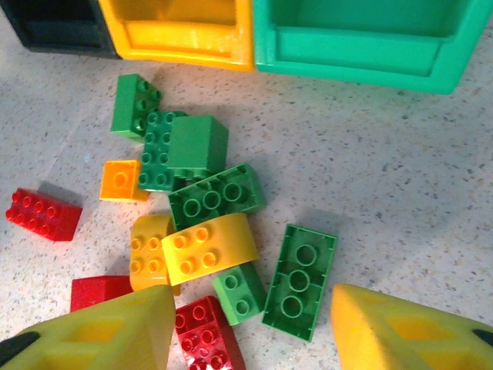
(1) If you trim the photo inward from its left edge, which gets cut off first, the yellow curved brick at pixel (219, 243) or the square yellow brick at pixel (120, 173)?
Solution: the square yellow brick
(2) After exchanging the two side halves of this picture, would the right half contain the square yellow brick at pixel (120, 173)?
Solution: yes
